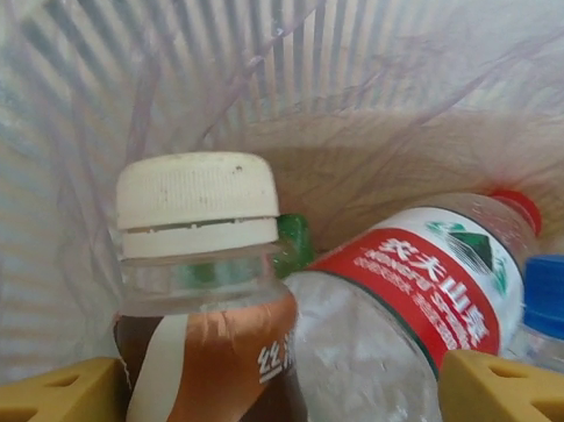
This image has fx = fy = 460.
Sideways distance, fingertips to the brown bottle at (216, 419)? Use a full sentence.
The lateral shift required before the jaws line up with the brown bottle is 0.4 inches to the left.
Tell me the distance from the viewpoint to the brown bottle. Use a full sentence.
From where the picture was taken, the brown bottle is about 2.9 inches away.
